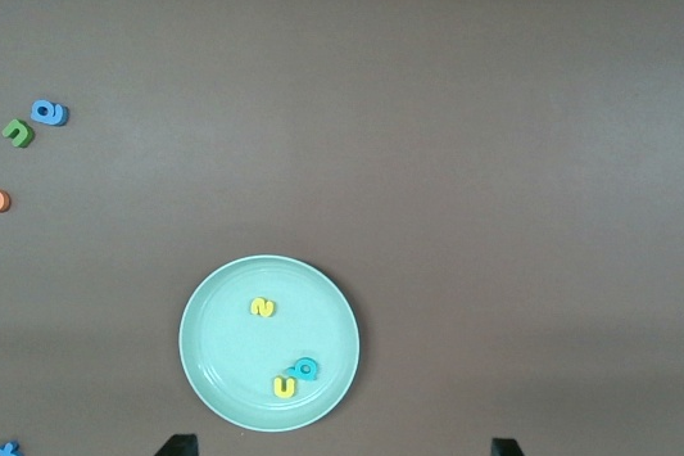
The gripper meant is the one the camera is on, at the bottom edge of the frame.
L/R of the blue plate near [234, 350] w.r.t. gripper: left
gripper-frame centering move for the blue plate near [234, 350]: left 15.4 cm / down 8.0 cm
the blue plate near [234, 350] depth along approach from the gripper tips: 39.8 cm
